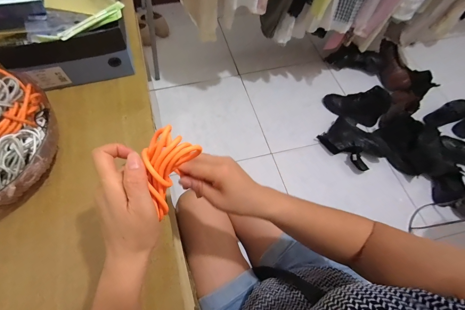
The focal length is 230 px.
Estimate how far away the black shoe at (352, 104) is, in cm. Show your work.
Edge pixels: (325, 107), (390, 95)
Actual size across the view ~ 31.6 cm
Apparent size = sqrt((390 - 325)**2 + (107 - 95)**2) = 66 px
Distance from the camera = focal length * actual size / apparent size = 230 * 31.6 / 66 = 110.1 cm
